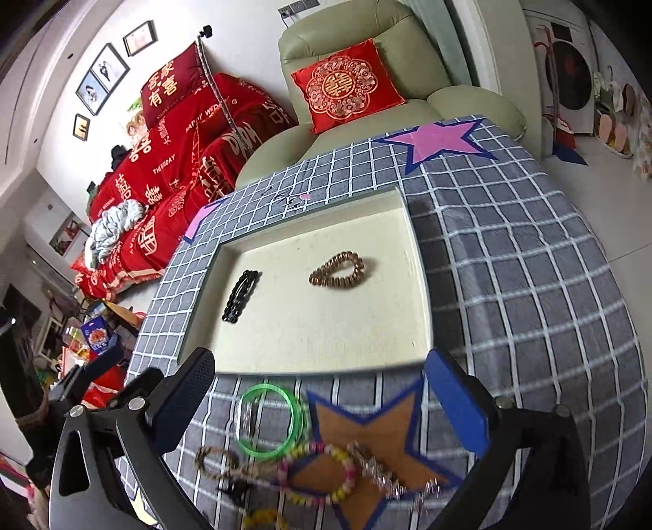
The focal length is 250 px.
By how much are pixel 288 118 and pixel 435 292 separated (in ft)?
5.390

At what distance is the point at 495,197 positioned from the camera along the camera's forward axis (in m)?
0.244

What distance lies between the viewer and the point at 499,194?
0.244 meters

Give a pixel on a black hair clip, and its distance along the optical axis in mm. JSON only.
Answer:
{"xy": [241, 296], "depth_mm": 322}

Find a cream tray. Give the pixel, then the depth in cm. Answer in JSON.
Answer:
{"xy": [415, 285], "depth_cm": 23.2}

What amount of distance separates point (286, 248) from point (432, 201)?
208 mm

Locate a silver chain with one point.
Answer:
[378,475]

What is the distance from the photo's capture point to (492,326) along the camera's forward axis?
6.87 inches

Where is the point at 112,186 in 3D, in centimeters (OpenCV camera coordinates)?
(-196.4, -87.4, 165.1)

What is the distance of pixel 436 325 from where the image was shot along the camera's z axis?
0.658 feet

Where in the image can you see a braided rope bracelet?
(216, 460)

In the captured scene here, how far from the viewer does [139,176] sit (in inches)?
61.72

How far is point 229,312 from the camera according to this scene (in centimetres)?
31.7

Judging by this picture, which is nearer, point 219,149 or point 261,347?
point 261,347

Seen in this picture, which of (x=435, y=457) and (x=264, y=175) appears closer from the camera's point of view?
(x=435, y=457)

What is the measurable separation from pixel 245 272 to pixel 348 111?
2.743 ft

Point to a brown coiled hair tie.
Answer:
(337, 269)

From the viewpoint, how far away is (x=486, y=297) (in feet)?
0.622

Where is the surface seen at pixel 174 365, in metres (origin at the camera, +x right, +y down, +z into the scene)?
(-0.219, 0.131, 0.318)

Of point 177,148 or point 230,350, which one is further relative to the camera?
point 177,148

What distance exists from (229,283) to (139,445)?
1.101 feet

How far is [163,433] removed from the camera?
0.194ft
